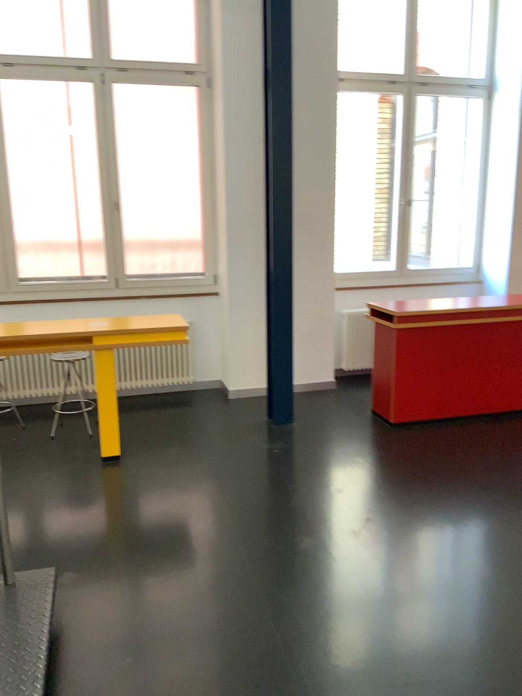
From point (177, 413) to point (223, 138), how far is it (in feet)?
7.59

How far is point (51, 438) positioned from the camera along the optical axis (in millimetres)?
4168

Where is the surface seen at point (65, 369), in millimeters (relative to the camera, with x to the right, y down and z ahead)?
(-1437, 217, 4273)

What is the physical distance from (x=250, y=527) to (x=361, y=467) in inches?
39.1

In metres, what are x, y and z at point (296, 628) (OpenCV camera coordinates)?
(0.14, 1.12, 2.26)

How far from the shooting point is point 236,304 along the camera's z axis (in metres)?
5.00

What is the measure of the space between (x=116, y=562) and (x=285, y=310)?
2.22 metres

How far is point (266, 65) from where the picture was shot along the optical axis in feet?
13.6

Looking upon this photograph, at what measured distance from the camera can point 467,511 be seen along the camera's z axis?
3111 millimetres

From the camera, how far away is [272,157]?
415 cm

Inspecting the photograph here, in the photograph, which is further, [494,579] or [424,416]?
[424,416]

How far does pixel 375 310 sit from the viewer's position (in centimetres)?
461

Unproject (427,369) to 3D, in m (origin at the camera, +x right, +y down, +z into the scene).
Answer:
(1.28, 0.22, 4.42)

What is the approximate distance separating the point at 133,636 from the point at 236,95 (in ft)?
13.2

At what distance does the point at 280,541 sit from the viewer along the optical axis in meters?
2.85

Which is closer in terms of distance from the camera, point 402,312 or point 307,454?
point 307,454

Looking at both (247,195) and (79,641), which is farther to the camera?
(247,195)

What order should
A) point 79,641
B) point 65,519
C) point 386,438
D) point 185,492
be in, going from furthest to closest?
point 386,438 → point 185,492 → point 65,519 → point 79,641

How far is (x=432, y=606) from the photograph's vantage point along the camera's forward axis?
7.77ft

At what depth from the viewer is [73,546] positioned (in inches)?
111

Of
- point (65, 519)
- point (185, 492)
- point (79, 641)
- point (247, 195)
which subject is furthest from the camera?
point (247, 195)

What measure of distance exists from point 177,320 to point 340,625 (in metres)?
2.23

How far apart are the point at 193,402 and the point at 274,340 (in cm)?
106
